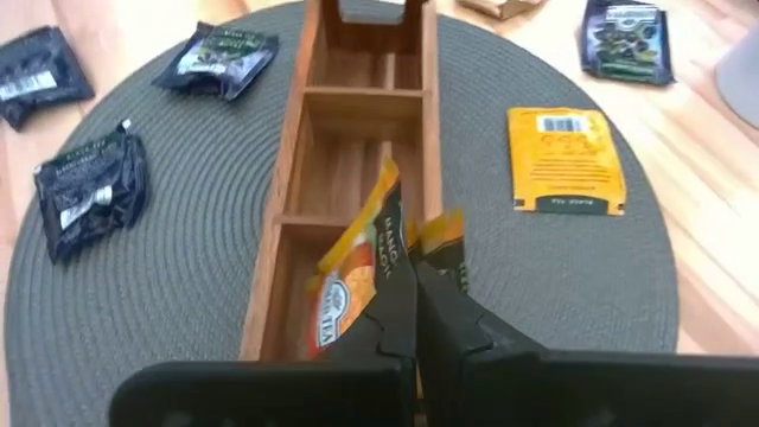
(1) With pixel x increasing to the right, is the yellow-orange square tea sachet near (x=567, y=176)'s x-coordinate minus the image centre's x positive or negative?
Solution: positive
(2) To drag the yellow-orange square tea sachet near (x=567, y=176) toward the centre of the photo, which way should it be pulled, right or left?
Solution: left
